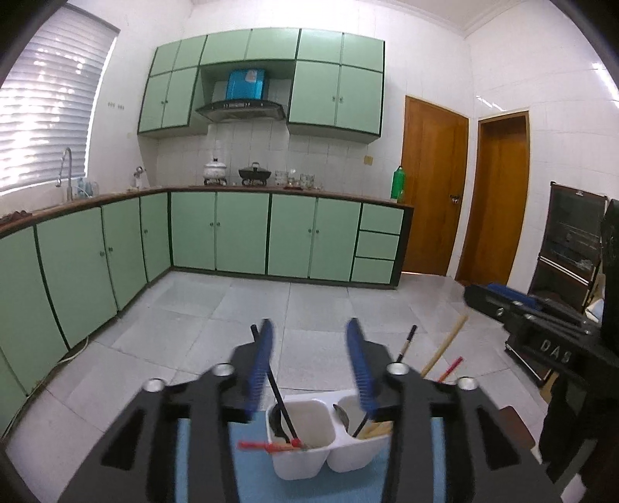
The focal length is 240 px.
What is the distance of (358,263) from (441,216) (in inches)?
50.56

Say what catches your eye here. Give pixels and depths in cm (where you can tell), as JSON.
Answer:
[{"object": "red-ended chopstick", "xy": [267, 446]}, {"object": "spoon", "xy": [341, 413], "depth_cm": 23.0}, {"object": "black utensil", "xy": [277, 391]}, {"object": "blue mat", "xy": [252, 476]}, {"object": "white two-compartment utensil holder", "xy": [310, 461], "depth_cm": 19.6}]

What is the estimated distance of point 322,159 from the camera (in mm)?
2201

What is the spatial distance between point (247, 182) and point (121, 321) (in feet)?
5.10

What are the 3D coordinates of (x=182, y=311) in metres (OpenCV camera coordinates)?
(-0.853, 0.328, 1.418)

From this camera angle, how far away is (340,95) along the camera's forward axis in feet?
5.25

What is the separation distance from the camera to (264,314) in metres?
1.54

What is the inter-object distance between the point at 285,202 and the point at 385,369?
6.013ft

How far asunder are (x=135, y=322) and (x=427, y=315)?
83.64 inches

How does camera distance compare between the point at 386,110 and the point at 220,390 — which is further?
the point at 386,110

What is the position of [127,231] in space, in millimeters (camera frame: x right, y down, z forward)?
(-1228, -210, 1244)

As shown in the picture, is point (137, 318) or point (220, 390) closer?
point (220, 390)

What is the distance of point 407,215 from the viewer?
72.90 inches

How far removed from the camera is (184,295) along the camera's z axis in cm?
161.0

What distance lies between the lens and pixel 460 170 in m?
2.20

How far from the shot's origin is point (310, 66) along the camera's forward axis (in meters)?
1.49

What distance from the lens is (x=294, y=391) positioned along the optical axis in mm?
961

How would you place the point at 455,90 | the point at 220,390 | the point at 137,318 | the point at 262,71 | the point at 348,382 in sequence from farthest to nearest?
the point at 455,90
the point at 262,71
the point at 137,318
the point at 348,382
the point at 220,390
